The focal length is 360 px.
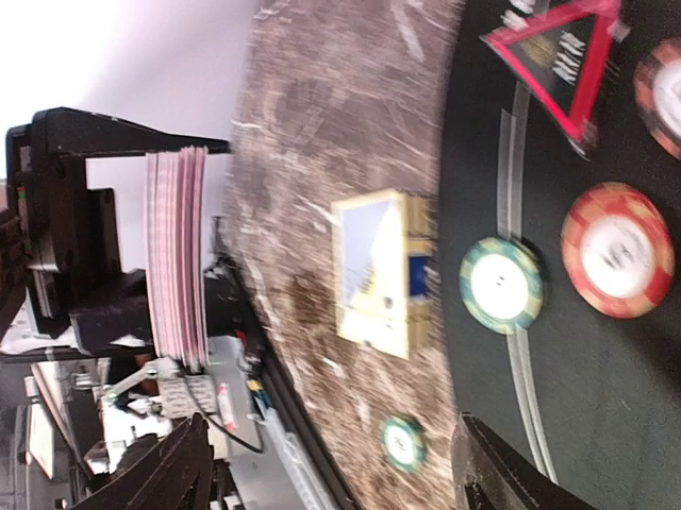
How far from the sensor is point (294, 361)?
1.185 ft

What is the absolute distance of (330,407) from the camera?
0.987ft

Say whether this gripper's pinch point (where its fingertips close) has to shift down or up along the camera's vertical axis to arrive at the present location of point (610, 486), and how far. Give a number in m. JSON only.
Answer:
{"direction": "down", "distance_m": 0.042}

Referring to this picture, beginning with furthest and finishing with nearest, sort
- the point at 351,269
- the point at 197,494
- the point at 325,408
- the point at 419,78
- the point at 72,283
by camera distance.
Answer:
the point at 325,408, the point at 351,269, the point at 419,78, the point at 72,283, the point at 197,494

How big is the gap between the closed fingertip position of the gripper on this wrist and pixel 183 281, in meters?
0.061

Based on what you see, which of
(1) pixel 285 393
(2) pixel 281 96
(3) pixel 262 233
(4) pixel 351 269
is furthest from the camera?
(3) pixel 262 233

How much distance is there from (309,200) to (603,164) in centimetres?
24.0

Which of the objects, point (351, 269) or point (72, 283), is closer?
point (72, 283)

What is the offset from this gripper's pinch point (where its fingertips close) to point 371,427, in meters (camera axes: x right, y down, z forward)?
(0.030, 0.075, 0.155)

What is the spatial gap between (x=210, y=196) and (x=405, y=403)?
1.698 feet

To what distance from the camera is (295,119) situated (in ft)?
1.086

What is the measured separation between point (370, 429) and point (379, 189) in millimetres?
173

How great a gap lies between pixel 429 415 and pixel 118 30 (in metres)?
0.590

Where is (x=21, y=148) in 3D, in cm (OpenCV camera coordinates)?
(-13.3, -4.6, 11.3)

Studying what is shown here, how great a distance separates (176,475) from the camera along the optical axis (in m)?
0.071

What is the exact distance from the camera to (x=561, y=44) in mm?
104

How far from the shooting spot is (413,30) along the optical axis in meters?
0.189

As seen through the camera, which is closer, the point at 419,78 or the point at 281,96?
the point at 419,78

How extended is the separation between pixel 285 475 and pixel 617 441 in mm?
404

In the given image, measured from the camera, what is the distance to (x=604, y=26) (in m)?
0.087

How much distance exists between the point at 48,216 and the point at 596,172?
0.713 feet

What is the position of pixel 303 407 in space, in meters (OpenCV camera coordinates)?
(-0.027, 0.154, 0.348)

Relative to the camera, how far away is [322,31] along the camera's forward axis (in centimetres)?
27.9

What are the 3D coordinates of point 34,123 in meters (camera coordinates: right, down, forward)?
(-0.123, -0.055, 0.110)

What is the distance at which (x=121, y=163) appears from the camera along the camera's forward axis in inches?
20.16

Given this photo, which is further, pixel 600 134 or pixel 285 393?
pixel 285 393

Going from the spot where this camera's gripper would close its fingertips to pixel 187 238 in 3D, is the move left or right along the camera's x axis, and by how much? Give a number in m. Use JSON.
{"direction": "left", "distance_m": 0.040}
